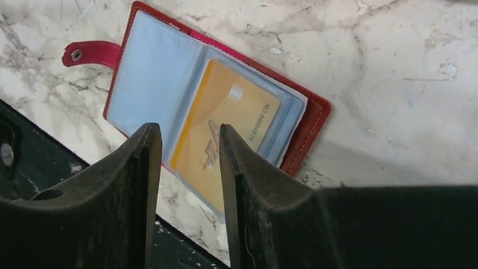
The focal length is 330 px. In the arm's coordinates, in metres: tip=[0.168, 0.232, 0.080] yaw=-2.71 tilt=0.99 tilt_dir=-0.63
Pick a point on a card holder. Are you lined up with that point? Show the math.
Card holder: at (159, 60)
Going straight down, the gripper lands at: (250, 116)
Gap right in the picture ≈ -0.070 m
Gap up in the picture ≈ 0.034 m
Picture right, in the arm's axes = (cos(yaw), sin(yaw)) = (cos(-2.71), sin(-2.71)) = (-0.908, -0.418)
Picture up, in the arm's axes = (-sin(yaw), cos(yaw)) = (0.418, -0.908)
Move = gap right × picture right + gap up × picture up = -0.070 × (-0.908, -0.418) + 0.034 × (0.418, -0.908) = (0.078, -0.002) m
Target = tip + move = (0.168, 0.232) + (0.078, -0.002) = (0.246, 0.230) m
Length of the move = √(0.078² + (-0.002)²) = 0.078 m
Lined up (within 0.02 m)? 0.078 ≥ 0.02, so no
